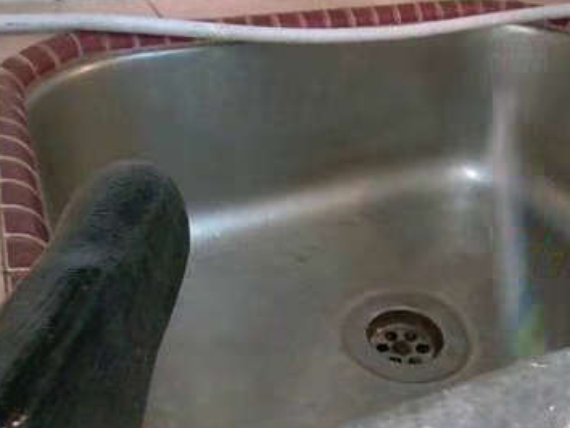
[request] What is the direct line distance between the spot at (284,401) and the spot at (61,164), in centimeters? Roughly is fine.
[reply] 18 centimetres.
[request] In three-dimensional space, how far apart are the spot at (316,219) and the spot at (356,208), in centimeters? Roughly is fine.
[reply] 4 centimetres.
[request] What is the range offset of the spot at (61,164) behind the spot at (89,383), in centimeters? Roughly is fine.
[reply] 30 centimetres.
[request] Need to know the nearer one: the spot at (110,169) or the spot at (284,401).
[reply] The spot at (110,169).
[request] How far do you reckon the spot at (89,383) is from the spot at (110,169), in centimeters? Roughly is fine.
[reply] 4 centimetres.
[request] Judge whether the spot at (316,219) lies more than 70 centimetres away from the camera.
[reply] No.
[request] Tell me the distance from the viewpoint to the spot at (295,243). Measure in centimeters. Roughly is fine.
[reply] 50 centimetres.
